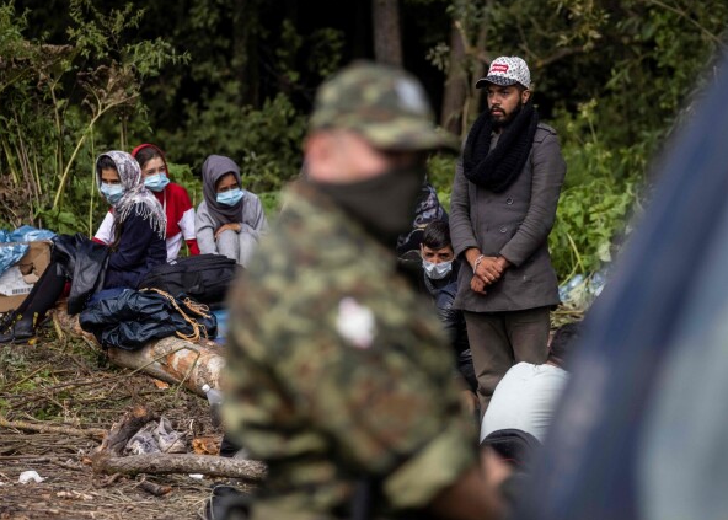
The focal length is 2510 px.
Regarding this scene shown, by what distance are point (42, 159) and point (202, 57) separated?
14.0 meters

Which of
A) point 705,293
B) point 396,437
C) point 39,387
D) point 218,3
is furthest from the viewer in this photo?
point 218,3

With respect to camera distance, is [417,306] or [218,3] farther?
[218,3]

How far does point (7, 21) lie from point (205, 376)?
5049 mm

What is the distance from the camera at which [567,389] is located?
3047 millimetres

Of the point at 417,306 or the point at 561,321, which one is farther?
the point at 561,321

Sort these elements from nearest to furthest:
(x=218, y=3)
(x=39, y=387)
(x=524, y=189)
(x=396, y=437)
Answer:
(x=396, y=437) → (x=524, y=189) → (x=39, y=387) → (x=218, y=3)

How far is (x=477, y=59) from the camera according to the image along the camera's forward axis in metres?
29.1

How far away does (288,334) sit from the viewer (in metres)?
3.89

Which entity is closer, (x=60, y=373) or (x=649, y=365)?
(x=649, y=365)

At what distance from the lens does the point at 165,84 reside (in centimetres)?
3371

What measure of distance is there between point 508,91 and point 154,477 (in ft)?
8.19

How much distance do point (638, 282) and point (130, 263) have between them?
1361cm

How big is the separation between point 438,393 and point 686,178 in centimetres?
112

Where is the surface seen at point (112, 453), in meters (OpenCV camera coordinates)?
(-1.23, 0.94, 12.27)

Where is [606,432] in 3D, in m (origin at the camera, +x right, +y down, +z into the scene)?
(0.28, 0.20, 2.85)

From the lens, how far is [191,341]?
49.5 feet

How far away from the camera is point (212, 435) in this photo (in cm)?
1323

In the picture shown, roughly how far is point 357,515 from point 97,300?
12.1 m

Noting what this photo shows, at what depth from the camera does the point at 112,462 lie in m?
11.8

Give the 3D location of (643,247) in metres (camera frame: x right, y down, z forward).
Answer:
(0.33, -0.01, 2.93)

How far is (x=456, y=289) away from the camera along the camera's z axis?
12.7 m

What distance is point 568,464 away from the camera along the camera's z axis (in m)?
2.90
